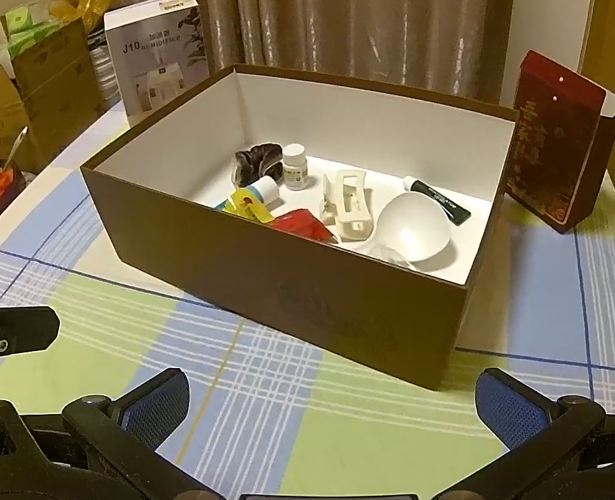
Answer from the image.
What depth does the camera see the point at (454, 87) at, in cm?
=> 147.1
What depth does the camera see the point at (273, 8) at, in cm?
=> 140.8
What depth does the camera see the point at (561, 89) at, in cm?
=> 35.5
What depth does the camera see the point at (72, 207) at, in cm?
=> 52.7
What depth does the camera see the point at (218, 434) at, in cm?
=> 30.6
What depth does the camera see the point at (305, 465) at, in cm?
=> 28.5
